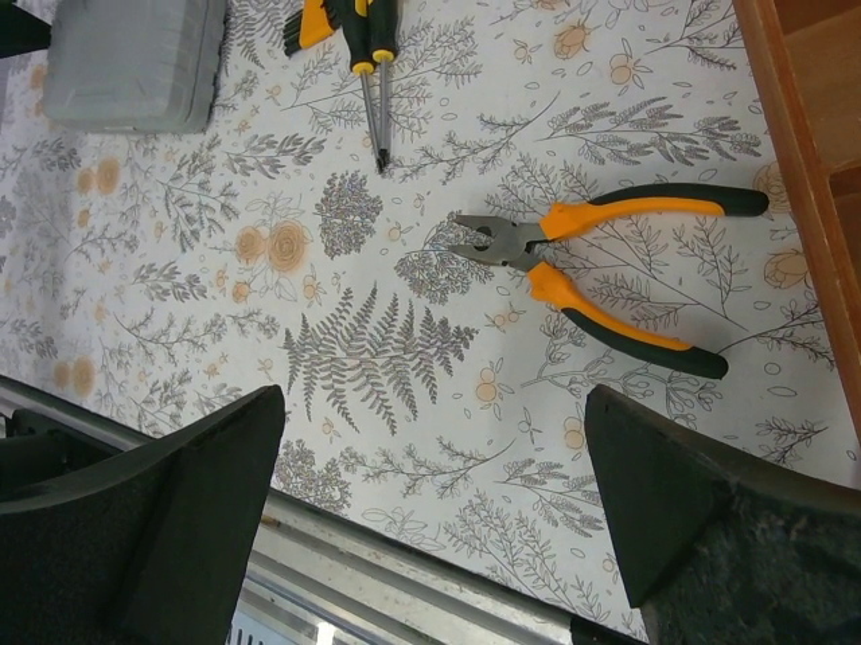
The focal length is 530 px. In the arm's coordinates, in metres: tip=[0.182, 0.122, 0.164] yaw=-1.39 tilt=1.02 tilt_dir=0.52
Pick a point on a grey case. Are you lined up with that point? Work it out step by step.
Grey case: at (132, 63)
Spot straight below the gripper: (578, 376)
Gap right in the image ≈ -0.347 m
Gap up in the image ≈ 0.255 m
Image right, in the arm's axes = (cos(yaw), sin(yaw)) = (cos(-1.39), sin(-1.39)) = (0.180, -0.984)
Image up, in the arm's axes = (-sin(yaw), cos(yaw)) = (0.984, 0.180)
Move = gap right · image right + gap up · image up = -0.347 · (0.180, -0.984) + 0.255 · (0.984, 0.180) = (0.188, 0.387) m
Goal = tip + move = (0.182, 0.122) + (0.188, 0.387) = (0.370, 0.509) m
Length of the move = √(0.188² + 0.387²) = 0.430 m
Lined up (within 0.02 m)? 0.430 ≥ 0.02, so no
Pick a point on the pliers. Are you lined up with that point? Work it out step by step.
Pliers: at (569, 221)
Spot straight below the gripper: (578, 376)
Gap right in the image ≈ 0.002 m
Gap up in the image ≈ 0.082 m
Image right, in the arm's axes = (cos(yaw), sin(yaw)) = (cos(-1.39), sin(-1.39)) = (0.180, -0.984)
Image up, in the arm's axes = (-sin(yaw), cos(yaw)) = (0.984, 0.180)
Move = gap right · image right + gap up · image up = 0.002 · (0.180, -0.984) + 0.082 · (0.984, 0.180) = (0.081, 0.013) m
Goal = tip + move = (0.182, 0.122) + (0.081, 0.013) = (0.263, 0.135) m
Length of the move = √(0.081² + 0.013²) = 0.082 m
Lined up (within 0.02 m)? 0.082 ≥ 0.02, so no
